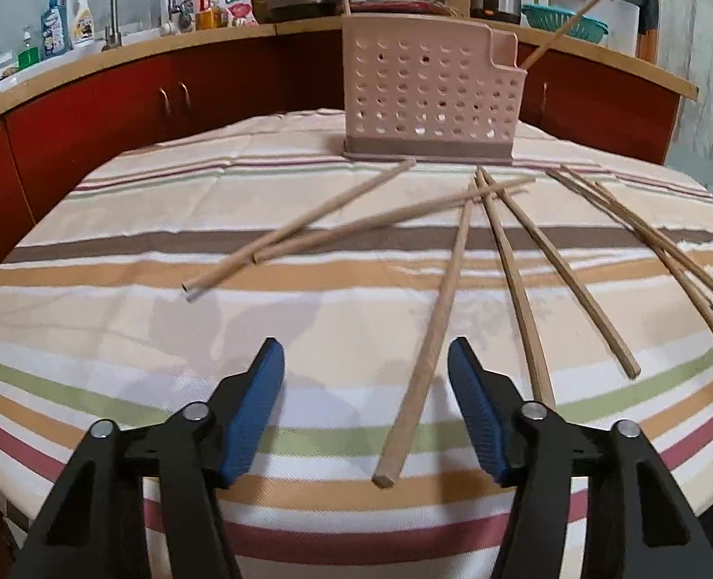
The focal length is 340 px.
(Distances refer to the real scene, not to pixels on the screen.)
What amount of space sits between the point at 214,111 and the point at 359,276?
78.7cm

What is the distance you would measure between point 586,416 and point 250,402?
134 mm

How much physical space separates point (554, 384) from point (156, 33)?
1.496 meters

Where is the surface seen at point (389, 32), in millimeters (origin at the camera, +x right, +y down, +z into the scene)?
(27, -221, 231)

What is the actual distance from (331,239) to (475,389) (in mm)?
146

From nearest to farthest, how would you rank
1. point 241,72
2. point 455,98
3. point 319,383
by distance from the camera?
point 319,383
point 455,98
point 241,72

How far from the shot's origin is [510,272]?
7.33 inches

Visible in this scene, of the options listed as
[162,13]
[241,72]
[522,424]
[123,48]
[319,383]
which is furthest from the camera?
[162,13]

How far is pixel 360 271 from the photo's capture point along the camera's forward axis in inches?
7.55

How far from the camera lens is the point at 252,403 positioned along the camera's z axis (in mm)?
91

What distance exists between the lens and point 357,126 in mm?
301

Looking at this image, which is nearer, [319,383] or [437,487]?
[437,487]

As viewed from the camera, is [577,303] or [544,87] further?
[544,87]

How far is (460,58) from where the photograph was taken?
9.60 inches

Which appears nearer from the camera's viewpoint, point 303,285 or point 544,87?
point 303,285

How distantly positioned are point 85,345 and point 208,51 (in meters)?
0.802

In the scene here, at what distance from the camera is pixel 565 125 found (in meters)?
0.591

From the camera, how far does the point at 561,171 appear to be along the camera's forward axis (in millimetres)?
316

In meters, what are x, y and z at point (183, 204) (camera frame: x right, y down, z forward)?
(-0.150, -0.071, 0.260)

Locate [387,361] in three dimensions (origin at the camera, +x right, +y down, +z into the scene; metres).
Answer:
(0.013, 0.032, 0.147)

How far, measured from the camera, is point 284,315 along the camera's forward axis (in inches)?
6.61

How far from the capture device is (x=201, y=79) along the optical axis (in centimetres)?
64.8

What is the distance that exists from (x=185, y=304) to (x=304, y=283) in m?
0.069
